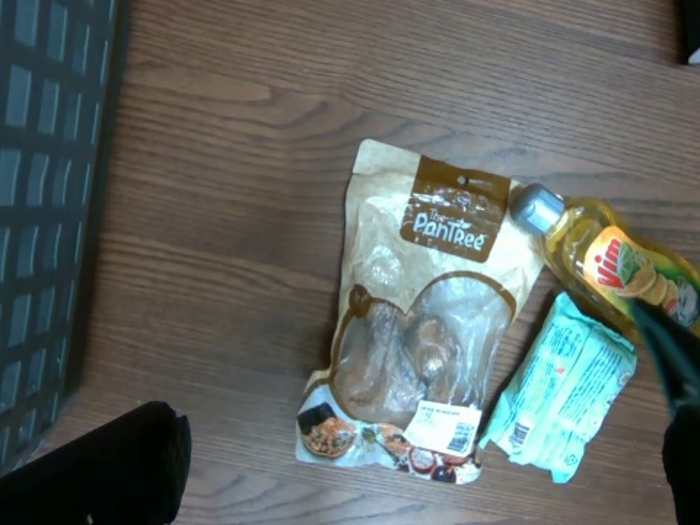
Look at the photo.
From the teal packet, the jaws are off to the left as seen in the photo.
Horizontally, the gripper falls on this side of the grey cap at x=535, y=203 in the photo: left
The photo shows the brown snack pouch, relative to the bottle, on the left.
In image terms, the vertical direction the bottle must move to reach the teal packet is down.
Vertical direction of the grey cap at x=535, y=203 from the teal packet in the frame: up
